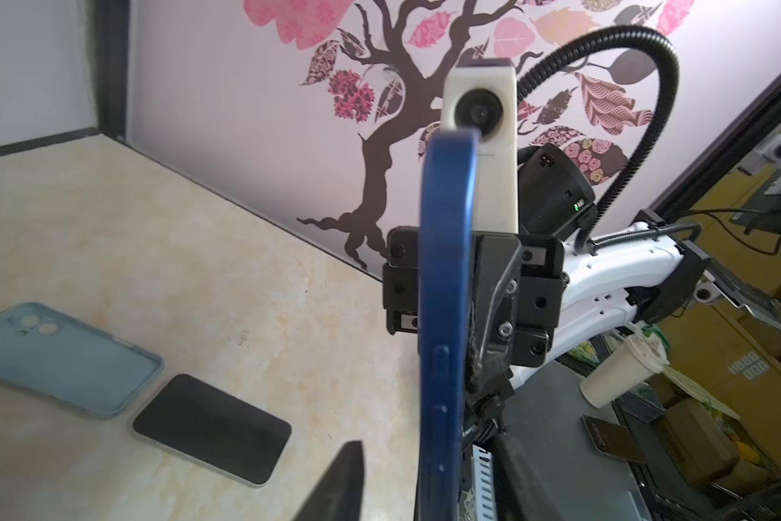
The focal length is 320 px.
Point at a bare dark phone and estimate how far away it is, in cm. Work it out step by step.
Position in the image: (212, 429)
Edge pixels: (152, 399), (278, 460)
Apparent size = √((278 - 152)² + (460 - 399)²) = 140 px
True size ≈ 14.7 cm
Distance = focal length × true size / apparent size = 320 × 14.7 / 140 = 33.6 cm
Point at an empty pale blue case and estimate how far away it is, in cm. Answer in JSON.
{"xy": [55, 357], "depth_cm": 33.4}
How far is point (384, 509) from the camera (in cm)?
40.1
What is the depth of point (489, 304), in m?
0.134
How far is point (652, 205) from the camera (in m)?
0.674
